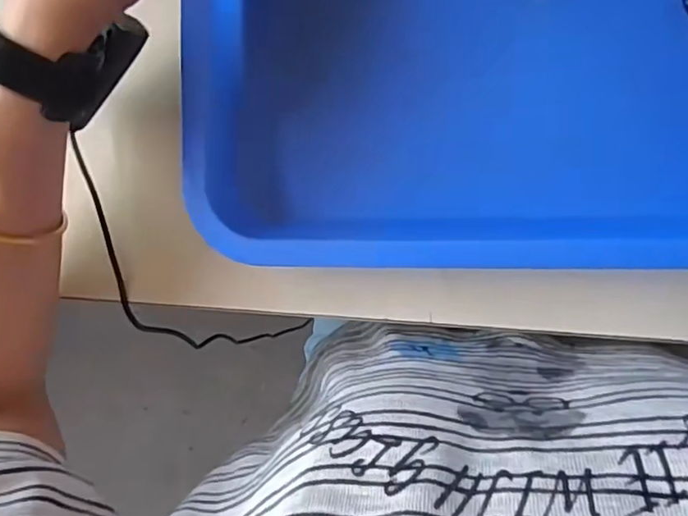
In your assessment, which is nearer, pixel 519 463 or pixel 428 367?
pixel 519 463

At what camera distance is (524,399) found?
269 millimetres

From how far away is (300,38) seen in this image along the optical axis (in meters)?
0.331

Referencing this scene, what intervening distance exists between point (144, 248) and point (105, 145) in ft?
0.227

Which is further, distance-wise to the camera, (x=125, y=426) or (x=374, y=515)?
(x=125, y=426)

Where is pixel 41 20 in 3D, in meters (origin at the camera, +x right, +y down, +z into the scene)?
(-0.134, -0.105, 0.238)

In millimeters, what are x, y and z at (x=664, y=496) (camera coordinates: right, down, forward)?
(104, 76, 209)

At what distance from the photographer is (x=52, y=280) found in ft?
1.089

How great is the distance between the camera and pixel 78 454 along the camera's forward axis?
1.114m

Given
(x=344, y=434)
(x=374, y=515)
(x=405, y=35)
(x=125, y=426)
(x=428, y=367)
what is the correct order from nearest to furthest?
(x=374, y=515) < (x=344, y=434) < (x=428, y=367) < (x=405, y=35) < (x=125, y=426)

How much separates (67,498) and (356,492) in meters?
0.143

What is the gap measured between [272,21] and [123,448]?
1082 millimetres

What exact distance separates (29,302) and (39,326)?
2.0 cm

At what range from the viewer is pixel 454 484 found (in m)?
0.227

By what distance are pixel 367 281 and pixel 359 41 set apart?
0.478 feet

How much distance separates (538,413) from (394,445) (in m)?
0.062

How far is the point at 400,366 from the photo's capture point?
30.8 cm

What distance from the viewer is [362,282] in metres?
0.364

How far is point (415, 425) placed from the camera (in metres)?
0.252

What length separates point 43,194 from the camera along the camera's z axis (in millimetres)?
298

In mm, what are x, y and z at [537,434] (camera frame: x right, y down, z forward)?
(74, 67, 244)

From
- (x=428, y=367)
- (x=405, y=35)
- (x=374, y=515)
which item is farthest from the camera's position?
(x=405, y=35)
